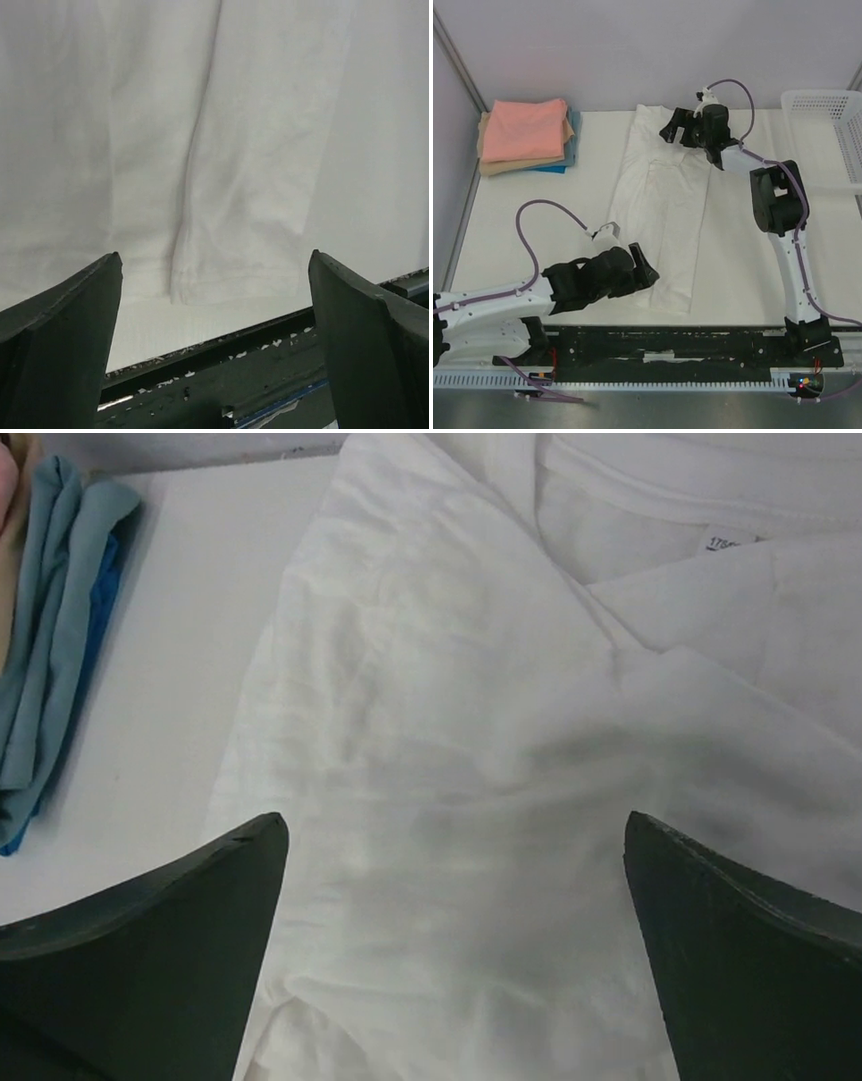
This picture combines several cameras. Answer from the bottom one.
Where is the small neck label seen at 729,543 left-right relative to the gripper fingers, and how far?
right by 3.1 in
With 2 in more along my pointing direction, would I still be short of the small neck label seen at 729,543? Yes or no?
yes
